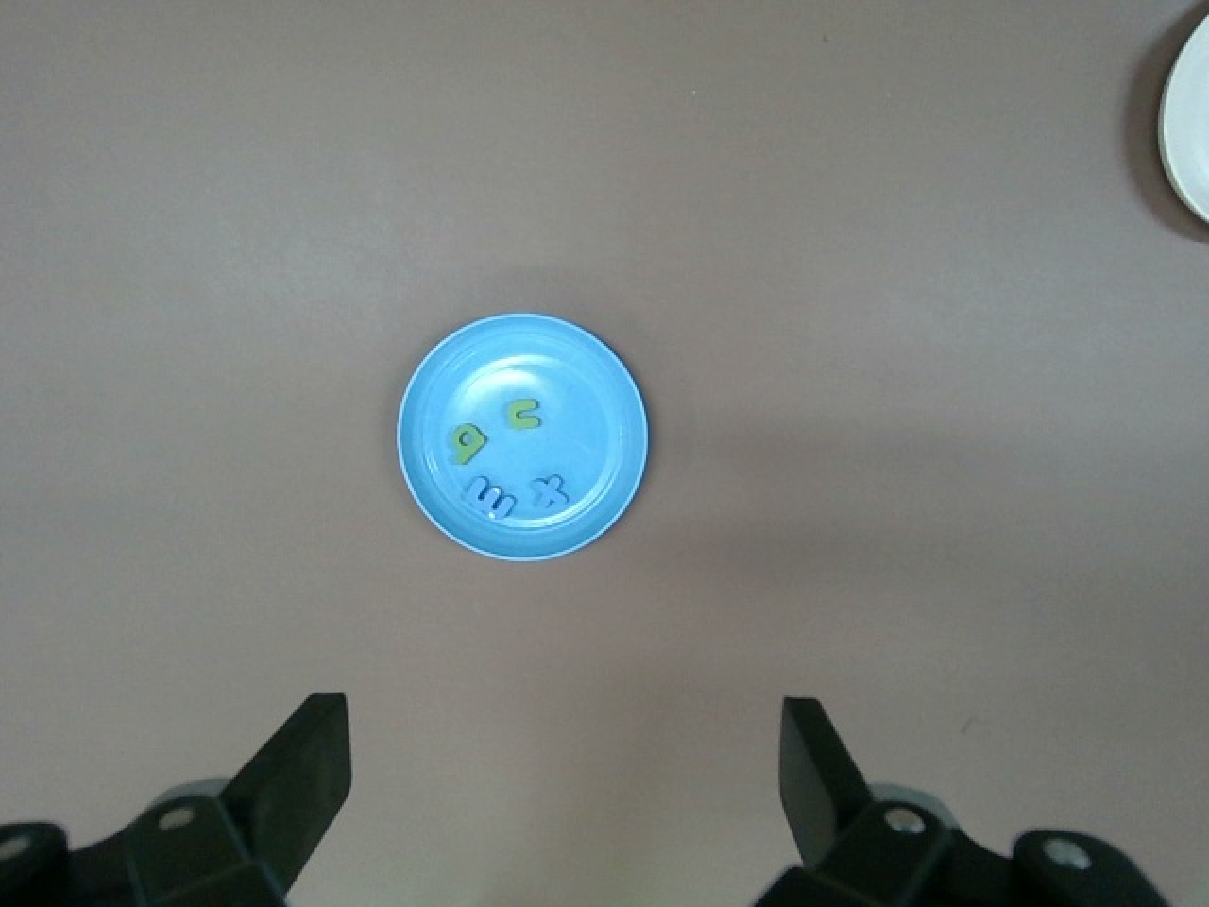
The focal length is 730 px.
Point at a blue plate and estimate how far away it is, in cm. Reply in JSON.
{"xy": [524, 441], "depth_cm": 60.6}
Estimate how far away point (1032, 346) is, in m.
0.617
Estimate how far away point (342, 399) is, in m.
0.601
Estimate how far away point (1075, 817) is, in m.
0.686
